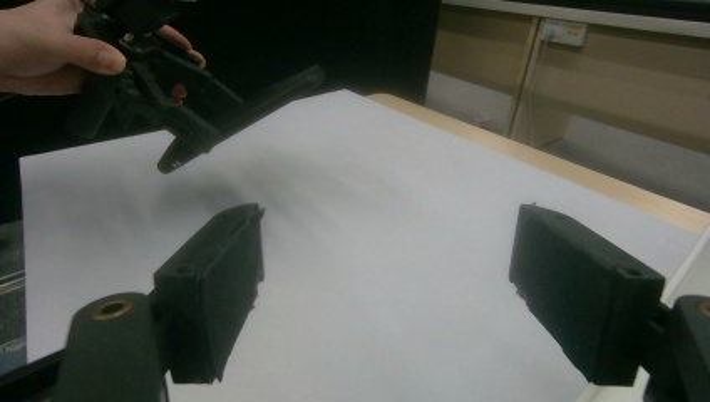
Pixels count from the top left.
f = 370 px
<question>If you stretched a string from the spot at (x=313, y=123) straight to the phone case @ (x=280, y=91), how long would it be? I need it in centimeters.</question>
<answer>Estimated: 26.7 cm.</answer>
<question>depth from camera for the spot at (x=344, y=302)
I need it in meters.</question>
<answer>Around 0.270 m.</answer>
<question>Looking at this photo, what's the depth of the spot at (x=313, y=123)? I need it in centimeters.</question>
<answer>Roughly 56.1 cm from the viewpoint.</answer>
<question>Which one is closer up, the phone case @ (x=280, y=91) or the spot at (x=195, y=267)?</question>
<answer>Should be the spot at (x=195, y=267).</answer>
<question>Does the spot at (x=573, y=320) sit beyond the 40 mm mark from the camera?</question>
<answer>yes</answer>
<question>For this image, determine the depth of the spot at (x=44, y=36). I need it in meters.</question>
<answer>0.259 m or so.</answer>
